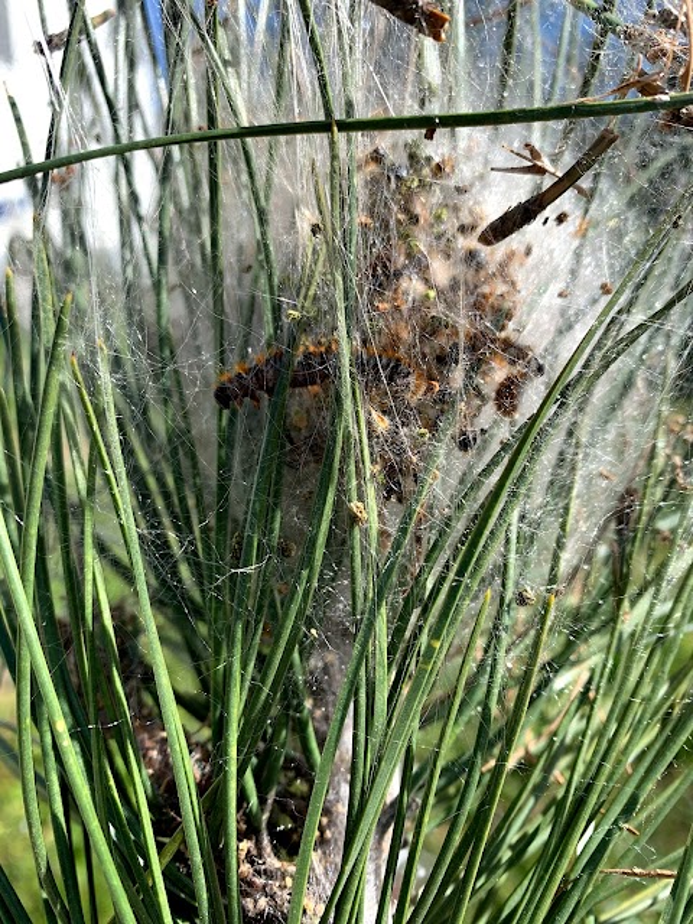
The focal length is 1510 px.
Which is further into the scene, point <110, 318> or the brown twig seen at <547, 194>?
Point <110, 318> is farther.
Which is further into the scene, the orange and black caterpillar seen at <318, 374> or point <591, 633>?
Point <591, 633> is farther.
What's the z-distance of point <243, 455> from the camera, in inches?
Depth: 8.9 inches.
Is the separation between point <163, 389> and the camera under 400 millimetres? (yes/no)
Yes
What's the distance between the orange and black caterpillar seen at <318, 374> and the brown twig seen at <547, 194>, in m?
Just about 0.039 metres.
